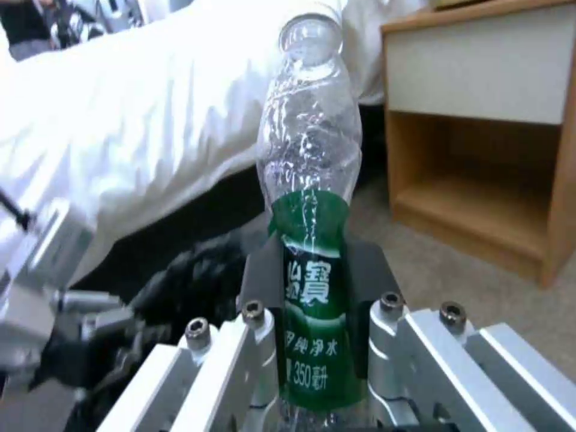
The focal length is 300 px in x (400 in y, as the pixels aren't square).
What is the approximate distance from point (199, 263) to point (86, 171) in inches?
11.64

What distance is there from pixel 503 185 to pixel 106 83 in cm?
94.4

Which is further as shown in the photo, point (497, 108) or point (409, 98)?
point (409, 98)

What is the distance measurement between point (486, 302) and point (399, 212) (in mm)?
311

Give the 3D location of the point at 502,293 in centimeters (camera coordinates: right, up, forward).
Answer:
(46.8, -13.3, 63.6)

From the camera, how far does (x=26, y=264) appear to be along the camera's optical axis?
0.199 meters

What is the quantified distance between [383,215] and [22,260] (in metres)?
0.892

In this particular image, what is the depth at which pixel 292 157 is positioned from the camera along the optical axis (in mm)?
133

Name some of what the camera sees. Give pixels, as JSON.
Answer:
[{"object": "clear bottle", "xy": [312, 197]}]

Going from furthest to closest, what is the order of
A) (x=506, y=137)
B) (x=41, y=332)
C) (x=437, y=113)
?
(x=506, y=137), (x=437, y=113), (x=41, y=332)

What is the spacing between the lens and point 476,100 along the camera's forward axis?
60.1 cm

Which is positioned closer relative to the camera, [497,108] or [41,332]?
[41,332]

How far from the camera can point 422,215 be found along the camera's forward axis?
2.710 ft

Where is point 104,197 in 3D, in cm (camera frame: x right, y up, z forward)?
(-29.5, 1.8, 47.2)

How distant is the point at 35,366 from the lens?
0.197 meters

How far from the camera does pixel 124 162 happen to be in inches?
19.03

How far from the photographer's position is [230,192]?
663 millimetres

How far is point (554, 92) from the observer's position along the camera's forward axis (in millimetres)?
497
